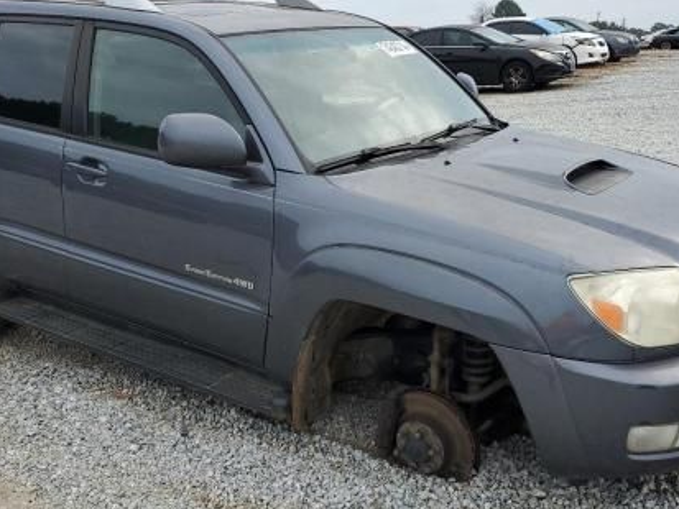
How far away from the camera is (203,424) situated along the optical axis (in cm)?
368

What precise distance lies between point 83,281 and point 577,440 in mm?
2233

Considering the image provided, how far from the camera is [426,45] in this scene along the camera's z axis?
60.5 feet

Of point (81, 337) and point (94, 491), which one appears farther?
point (81, 337)

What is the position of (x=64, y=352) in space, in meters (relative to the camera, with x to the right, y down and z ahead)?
(-1.45, 0.52, 4.48)

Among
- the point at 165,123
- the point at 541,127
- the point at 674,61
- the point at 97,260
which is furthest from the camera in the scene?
the point at 674,61

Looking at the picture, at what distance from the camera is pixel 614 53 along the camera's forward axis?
27030 mm

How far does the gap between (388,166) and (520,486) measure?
1.31 m

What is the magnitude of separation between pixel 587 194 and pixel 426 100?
1.06 metres

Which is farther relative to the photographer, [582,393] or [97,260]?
[97,260]

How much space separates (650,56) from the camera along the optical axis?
3070 cm

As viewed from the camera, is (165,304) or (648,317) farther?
(165,304)

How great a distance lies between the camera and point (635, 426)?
264 centimetres

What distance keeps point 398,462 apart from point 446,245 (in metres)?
0.97

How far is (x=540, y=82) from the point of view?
60.3ft

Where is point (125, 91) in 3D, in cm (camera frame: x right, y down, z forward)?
(-91, -69, 364)

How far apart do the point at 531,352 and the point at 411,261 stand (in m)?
0.49

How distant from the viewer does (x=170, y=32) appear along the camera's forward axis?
3499 mm

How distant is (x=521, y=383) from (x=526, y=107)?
1315cm

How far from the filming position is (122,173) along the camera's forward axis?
11.6 feet

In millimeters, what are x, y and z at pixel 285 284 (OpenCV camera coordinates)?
(-199, 112, 3124)

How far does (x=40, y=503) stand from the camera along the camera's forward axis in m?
3.11

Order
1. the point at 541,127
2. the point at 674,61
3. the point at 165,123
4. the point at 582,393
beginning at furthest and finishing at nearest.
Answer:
the point at 674,61, the point at 541,127, the point at 165,123, the point at 582,393
